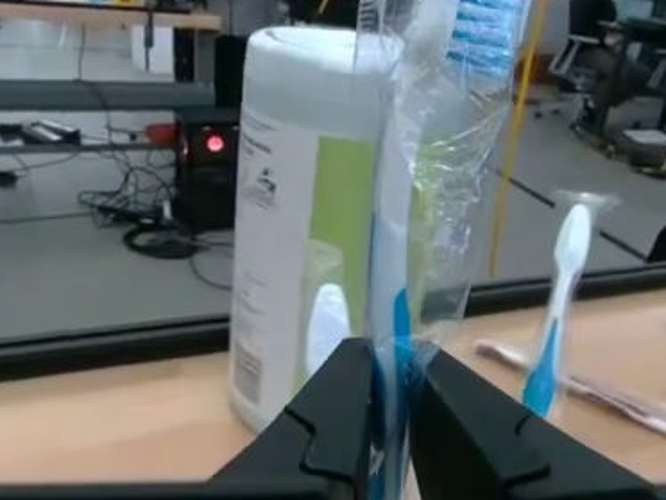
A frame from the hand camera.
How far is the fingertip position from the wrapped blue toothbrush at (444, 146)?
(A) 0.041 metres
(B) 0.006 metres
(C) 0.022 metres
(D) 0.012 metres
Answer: (A)
